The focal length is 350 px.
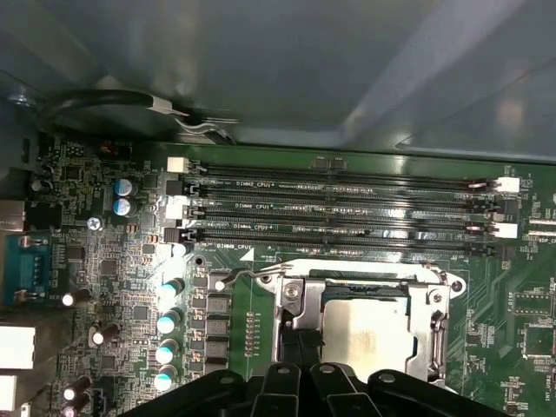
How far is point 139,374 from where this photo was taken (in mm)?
164

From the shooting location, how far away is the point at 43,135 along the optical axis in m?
0.162

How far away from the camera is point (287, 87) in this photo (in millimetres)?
104

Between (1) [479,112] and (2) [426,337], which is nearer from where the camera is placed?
(1) [479,112]

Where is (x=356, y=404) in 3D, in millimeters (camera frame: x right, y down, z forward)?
(20, 48, 86)

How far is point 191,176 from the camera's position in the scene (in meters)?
0.155

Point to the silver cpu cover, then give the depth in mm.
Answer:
(432, 326), 164 mm

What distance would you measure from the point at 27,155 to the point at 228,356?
12.0 cm

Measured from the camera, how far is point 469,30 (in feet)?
0.209

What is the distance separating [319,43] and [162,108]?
0.219 feet

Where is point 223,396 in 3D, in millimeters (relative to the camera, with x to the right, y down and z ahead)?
(-15, 53, 99)

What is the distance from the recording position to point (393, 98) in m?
0.101

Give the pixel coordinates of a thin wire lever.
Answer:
(239,274)

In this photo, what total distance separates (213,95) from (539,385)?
0.207 meters

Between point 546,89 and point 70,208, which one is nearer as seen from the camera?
point 546,89

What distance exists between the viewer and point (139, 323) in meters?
0.164

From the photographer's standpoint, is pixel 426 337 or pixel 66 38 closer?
pixel 66 38

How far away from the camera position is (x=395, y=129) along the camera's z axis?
0.441ft

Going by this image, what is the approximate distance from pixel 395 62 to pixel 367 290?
111 mm
